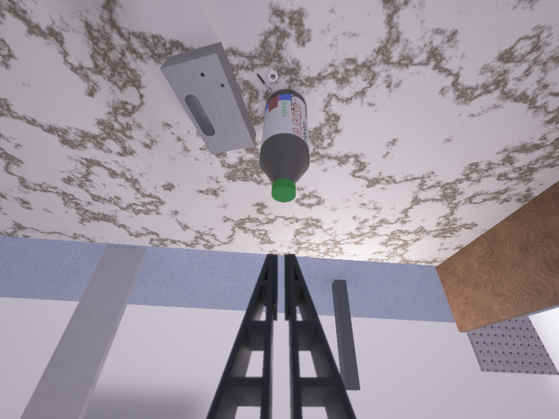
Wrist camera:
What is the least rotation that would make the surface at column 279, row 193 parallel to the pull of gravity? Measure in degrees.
About 90 deg
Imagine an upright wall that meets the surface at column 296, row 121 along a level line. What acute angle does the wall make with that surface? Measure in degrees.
About 0 deg
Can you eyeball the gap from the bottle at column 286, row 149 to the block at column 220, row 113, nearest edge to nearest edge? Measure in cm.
About 3.0 cm
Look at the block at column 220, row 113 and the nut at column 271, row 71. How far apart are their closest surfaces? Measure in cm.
About 5.1 cm
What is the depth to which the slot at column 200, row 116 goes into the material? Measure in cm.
About 2.1 cm
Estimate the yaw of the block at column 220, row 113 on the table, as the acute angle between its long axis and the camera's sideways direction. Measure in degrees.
About 76 deg
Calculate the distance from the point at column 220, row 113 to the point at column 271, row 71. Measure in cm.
About 9.8 cm
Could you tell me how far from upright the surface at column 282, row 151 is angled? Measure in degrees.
About 30 deg
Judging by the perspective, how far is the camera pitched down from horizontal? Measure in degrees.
About 37 deg
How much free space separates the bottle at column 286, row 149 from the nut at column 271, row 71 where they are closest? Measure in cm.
About 1.8 cm
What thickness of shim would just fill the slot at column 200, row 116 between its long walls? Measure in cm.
About 2.2 cm
